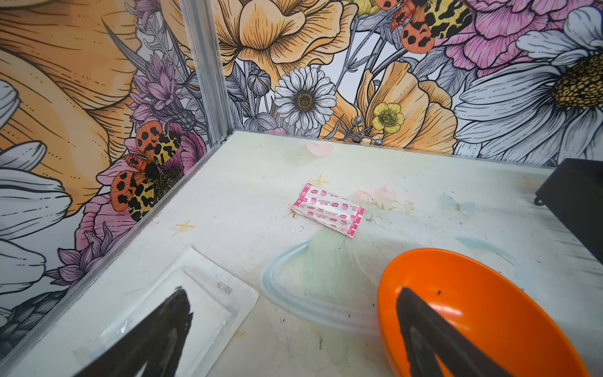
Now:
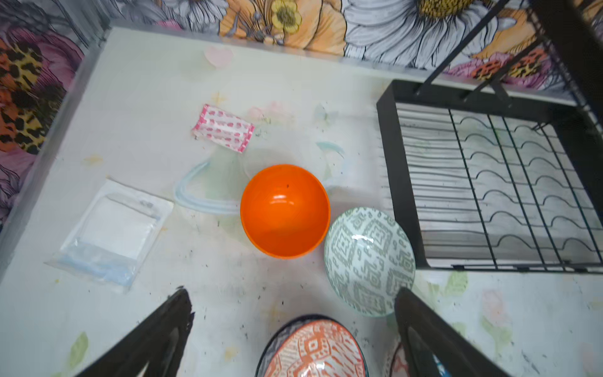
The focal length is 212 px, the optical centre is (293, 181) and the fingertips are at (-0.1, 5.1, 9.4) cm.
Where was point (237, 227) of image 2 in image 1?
[353, 360]
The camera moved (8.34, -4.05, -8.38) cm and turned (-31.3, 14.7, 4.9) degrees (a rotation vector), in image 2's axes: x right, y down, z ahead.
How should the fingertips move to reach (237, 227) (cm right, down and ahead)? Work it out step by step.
In image 1: (353, 360)
Lens distortion: small
With the camera's turn undone = (353, 360) rotated by (31.3, -14.7, -4.9) degrees = (296, 209)
Parallax in x = 296 - 237 = 59 px
Pixels from centre = 296 - 293 = 3 px
Depth = (focal length * move right - pixels from centre * move ahead) / parallax = (212 * 8.34 - 3 * (-8.38)) / 59 = (1768.08 - (-25.14)) / 59 = 1793.22 / 59 = 30.4 cm
Right of the camera ≈ -8.1 cm
Down from the camera ≈ 6.2 cm
Offset = (right, down, depth) - fingertips = (-8.1, 6.2, 30.4) - (-0.1, 5.1, 9.4) = (-8.0, 1.1, 21.0) cm
Would the fingertips close on that exact spot? no
